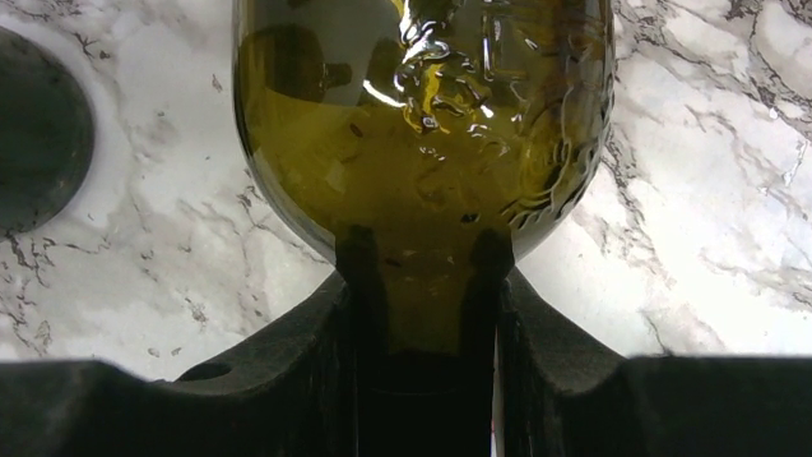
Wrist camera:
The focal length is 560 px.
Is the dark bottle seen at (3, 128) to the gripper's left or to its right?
Looks like left.
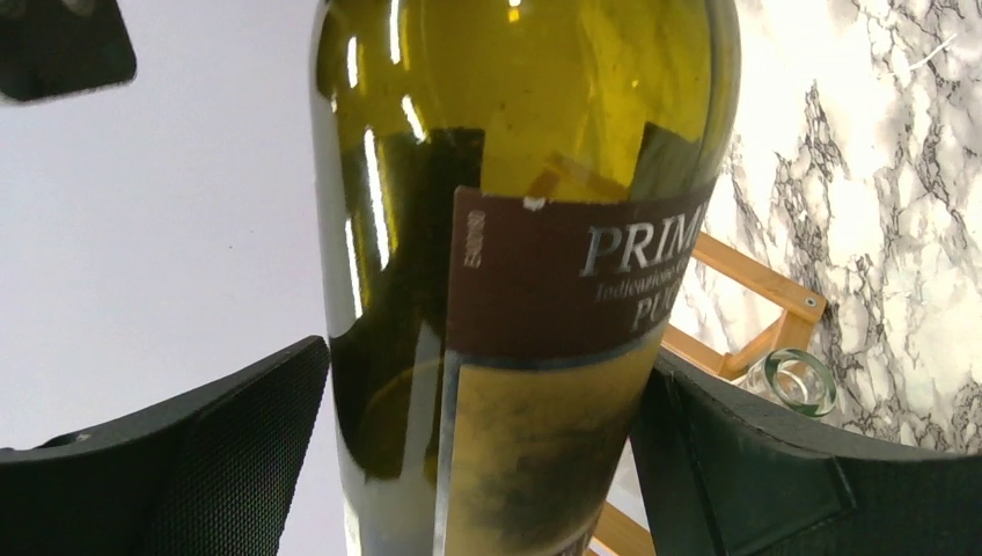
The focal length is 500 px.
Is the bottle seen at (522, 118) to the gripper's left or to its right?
Looks like right.
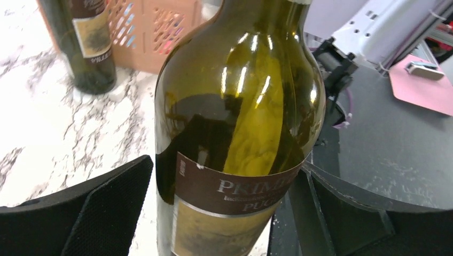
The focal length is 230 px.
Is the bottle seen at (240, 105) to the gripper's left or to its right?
Looks like right.
